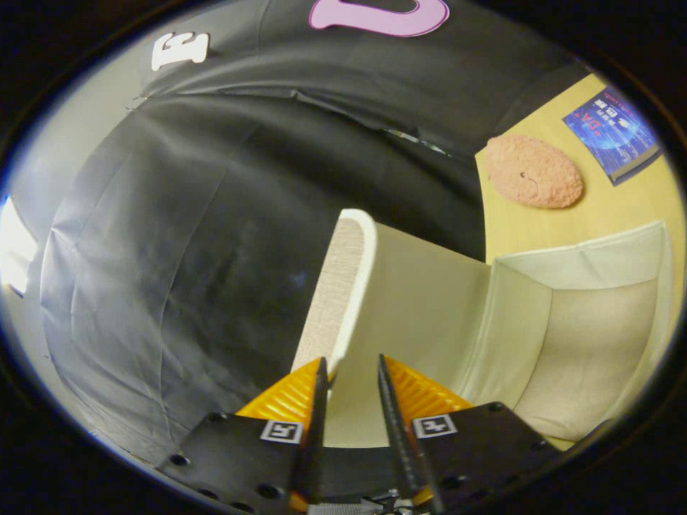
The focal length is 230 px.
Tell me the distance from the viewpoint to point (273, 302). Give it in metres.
0.471 metres
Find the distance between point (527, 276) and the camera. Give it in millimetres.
192 millimetres
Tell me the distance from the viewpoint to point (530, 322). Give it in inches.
7.5 inches
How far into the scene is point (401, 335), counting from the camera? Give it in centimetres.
14.2 centimetres
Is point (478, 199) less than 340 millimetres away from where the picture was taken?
nope
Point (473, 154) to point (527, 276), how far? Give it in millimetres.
561 millimetres
